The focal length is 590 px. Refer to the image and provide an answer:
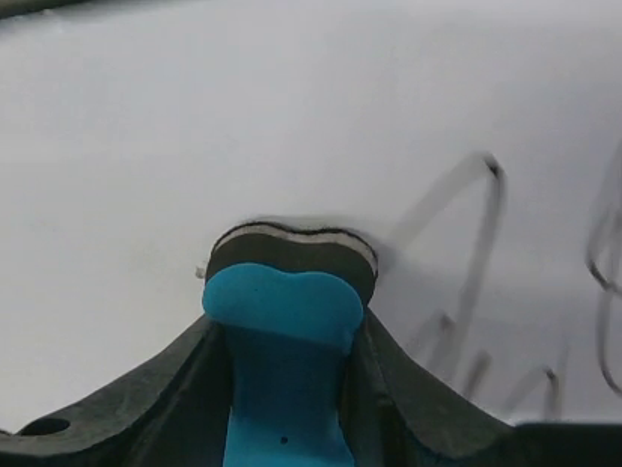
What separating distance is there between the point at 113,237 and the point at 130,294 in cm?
3.3

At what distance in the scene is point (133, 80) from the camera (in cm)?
30.3

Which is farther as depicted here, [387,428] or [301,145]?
[301,145]

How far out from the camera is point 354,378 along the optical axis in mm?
133

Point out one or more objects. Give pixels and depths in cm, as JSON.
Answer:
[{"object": "blue eraser", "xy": [282, 341], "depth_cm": 12.4}]

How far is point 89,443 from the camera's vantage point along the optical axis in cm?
6.8

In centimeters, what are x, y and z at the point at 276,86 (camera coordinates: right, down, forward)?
(-1.7, -7.0, 28.6)

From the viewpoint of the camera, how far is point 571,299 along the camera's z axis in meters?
0.274

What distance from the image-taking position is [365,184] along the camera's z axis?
286 mm

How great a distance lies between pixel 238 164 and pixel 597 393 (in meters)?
0.207

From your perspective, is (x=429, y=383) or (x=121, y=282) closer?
(x=429, y=383)

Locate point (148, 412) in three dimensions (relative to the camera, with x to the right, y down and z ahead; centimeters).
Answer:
(-2.3, 2.5, 8.3)

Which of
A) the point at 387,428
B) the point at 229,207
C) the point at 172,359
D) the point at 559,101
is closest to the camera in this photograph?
the point at 387,428

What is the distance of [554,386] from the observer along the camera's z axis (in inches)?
11.19

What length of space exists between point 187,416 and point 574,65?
0.749 feet

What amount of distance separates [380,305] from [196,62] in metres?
0.151

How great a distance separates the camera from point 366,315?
134mm

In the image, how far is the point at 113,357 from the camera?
1.131ft
